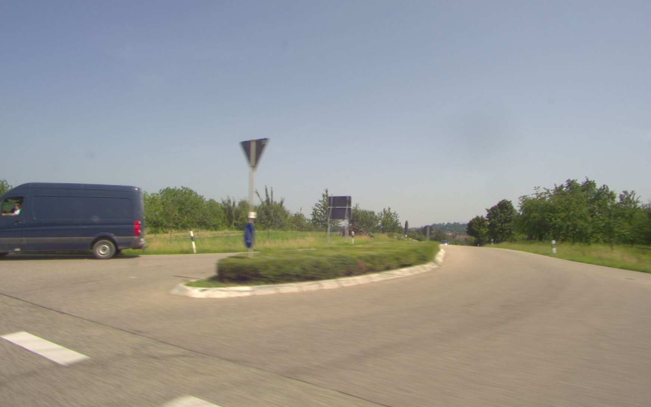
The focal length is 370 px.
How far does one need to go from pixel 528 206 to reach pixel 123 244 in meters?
51.2

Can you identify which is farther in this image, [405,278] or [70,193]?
[70,193]

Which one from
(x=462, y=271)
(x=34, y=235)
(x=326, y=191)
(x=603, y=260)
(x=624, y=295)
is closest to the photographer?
(x=624, y=295)

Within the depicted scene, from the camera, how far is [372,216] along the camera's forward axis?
66929mm

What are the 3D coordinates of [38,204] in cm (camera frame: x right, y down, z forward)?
(-974, 5, 1221)

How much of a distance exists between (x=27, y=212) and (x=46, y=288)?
23.0ft

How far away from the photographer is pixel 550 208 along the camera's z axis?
49.1 metres

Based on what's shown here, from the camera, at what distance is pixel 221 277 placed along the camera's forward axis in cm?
775

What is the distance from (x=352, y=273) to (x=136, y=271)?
550 centimetres

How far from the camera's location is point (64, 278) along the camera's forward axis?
7985 millimetres

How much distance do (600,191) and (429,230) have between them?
59.3 m

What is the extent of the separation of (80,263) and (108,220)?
8.66ft

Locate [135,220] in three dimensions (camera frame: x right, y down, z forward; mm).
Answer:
(-6987, 598, 13292)

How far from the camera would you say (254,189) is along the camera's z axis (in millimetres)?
34825

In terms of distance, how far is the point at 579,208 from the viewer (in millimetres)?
40755

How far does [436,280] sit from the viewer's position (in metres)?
9.41

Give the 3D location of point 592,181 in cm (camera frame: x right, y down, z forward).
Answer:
(4744, -370, 6631)

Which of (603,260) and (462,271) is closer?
(462,271)

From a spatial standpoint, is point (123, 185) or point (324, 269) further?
point (123, 185)

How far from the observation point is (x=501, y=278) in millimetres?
9890

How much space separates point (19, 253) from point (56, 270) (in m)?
5.20

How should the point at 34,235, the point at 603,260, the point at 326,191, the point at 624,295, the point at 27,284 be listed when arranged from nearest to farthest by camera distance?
1. the point at 27,284
2. the point at 624,295
3. the point at 34,235
4. the point at 603,260
5. the point at 326,191

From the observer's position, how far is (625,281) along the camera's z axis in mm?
10365
